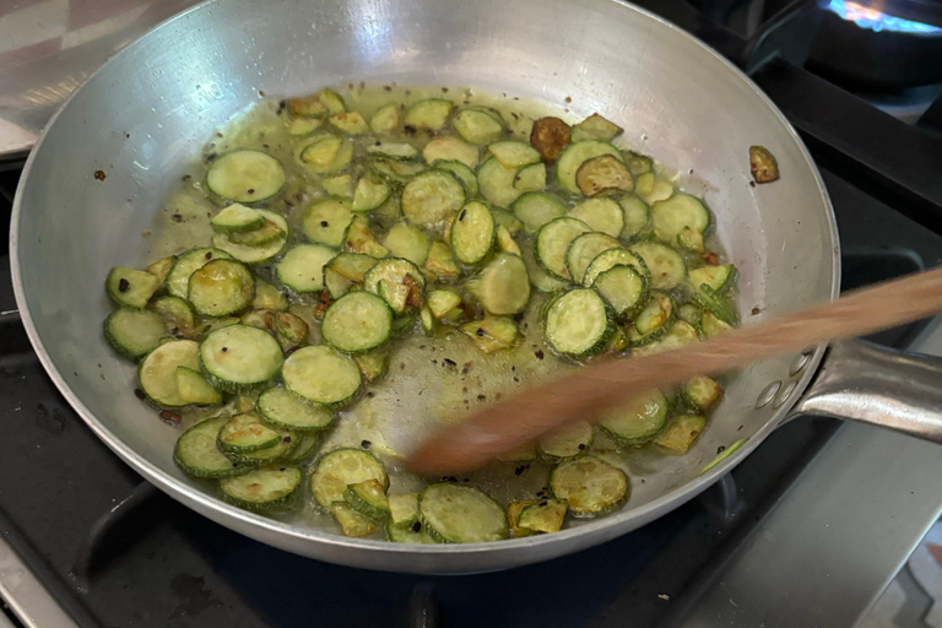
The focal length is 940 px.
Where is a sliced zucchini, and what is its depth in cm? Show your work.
Position in the image: (460, 514)
Edge pixels: (418, 502), (509, 530)
Apparent size = √((509 - 418)² + (530 - 502)²) = 95 px
Real size ≈ 3.4 cm
Distance from the camera = focal length · real size / apparent size = 940 · 3.4 / 95 = 33.6 cm
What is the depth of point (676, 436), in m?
0.372
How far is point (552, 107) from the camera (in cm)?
49.8
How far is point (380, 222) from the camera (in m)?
0.437
